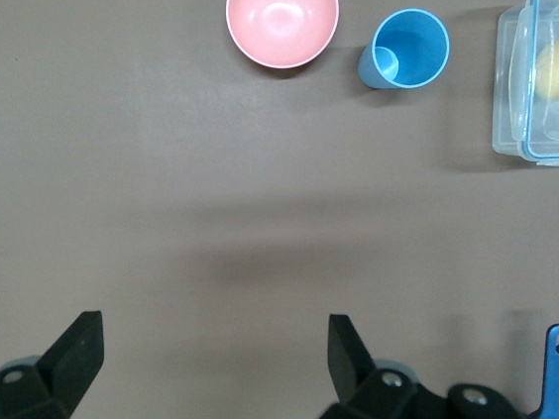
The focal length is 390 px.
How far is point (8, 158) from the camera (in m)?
0.54
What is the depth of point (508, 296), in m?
0.55
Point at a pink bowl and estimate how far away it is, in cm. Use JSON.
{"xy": [282, 2], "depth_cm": 49.1}
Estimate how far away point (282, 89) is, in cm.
52.0
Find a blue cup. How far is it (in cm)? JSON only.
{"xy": [405, 54], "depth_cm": 48.7}
